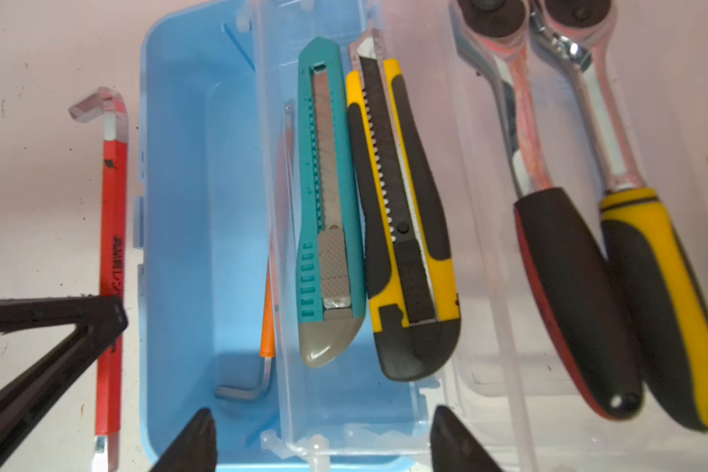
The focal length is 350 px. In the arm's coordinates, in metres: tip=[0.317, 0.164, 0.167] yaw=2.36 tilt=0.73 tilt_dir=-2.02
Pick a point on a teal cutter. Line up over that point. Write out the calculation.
Teal cutter: pixel (331, 259)
Going straight down, the gripper lands at: (379, 354)
Gap right in the image ≈ -0.010 m
Gap up in the image ≈ 0.050 m
Image right, in the arm's axes = (cos(yaw), sin(yaw)) = (cos(2.36), sin(2.36)) = (-0.710, 0.704)
Image up, in the arm's axes = (-sin(yaw), cos(yaw)) = (-0.704, -0.710)
Move = gap right × image right + gap up × image up = -0.010 × (-0.710, 0.704) + 0.050 × (-0.704, -0.710) = (-0.028, -0.043) m
Goal = tip + move = (0.317, 0.164) + (-0.028, -0.043) = (0.289, 0.121) m
Length of the move = √((-0.028)² + (-0.043)²) = 0.051 m
Lined up to begin with (within 0.02 m)? 0.051 ≥ 0.02, so no
